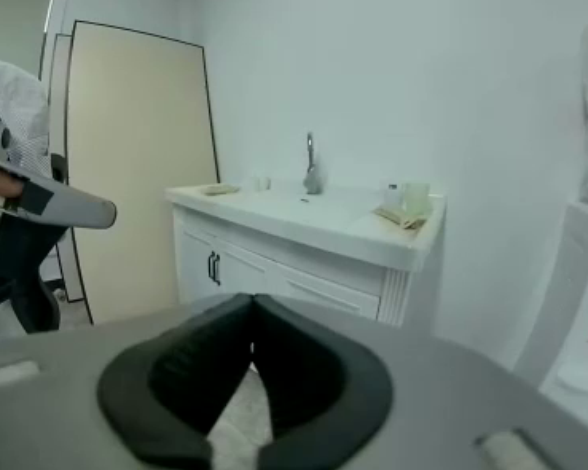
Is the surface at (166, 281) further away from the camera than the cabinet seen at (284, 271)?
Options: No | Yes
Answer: Yes
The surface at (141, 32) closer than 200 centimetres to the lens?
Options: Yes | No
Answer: Yes
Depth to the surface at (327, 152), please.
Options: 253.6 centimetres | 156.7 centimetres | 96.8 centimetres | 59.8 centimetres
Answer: 96.8 centimetres
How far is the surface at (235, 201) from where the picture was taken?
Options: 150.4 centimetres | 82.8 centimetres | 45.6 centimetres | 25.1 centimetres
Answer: 82.8 centimetres
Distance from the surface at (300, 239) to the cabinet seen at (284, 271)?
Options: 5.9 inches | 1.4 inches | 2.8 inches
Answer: 5.9 inches
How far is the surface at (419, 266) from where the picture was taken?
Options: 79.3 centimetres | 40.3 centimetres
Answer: 40.3 centimetres
